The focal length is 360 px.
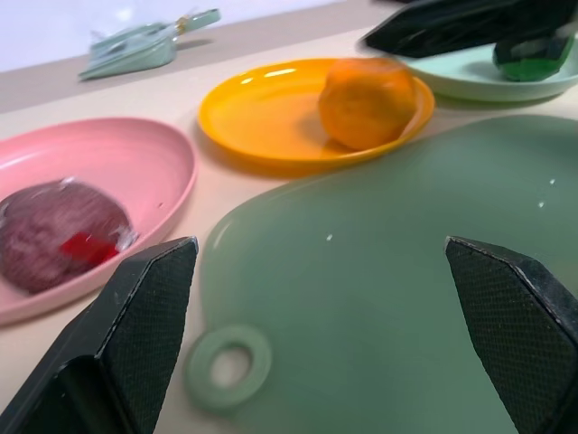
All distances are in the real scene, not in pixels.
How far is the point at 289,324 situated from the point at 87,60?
1.826 ft

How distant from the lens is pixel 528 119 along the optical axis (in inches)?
11.21

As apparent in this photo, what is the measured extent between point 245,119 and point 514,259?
278mm

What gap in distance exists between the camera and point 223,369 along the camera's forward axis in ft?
0.485

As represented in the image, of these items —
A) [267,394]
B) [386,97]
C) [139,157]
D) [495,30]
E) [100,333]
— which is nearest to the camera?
[100,333]

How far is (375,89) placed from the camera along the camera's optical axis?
0.235 m

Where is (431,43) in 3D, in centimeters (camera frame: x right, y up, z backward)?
(7.3, 9.0, -18.2)

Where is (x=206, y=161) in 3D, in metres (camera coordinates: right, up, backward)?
(-0.064, 0.044, -0.279)

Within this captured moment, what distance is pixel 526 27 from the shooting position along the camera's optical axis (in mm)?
179

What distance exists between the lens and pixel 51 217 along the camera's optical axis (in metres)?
0.168

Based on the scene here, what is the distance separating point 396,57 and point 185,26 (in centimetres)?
45.8

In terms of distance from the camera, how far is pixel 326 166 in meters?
0.243

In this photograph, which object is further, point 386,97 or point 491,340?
point 386,97

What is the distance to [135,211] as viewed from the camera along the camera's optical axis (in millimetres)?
231

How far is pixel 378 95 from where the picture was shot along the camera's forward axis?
235mm

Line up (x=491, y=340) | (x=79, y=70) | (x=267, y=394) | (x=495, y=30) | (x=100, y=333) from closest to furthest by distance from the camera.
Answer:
(x=100, y=333), (x=491, y=340), (x=267, y=394), (x=495, y=30), (x=79, y=70)

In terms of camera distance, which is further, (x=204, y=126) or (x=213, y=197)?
(x=204, y=126)

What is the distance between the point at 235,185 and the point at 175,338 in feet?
0.577

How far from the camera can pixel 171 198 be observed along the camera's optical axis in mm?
234

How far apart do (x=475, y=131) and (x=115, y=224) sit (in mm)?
263

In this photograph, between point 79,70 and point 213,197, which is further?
point 79,70

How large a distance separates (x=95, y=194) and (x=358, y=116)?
0.171 m

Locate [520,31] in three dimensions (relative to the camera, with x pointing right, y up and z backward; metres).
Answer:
(0.119, 0.096, -0.180)
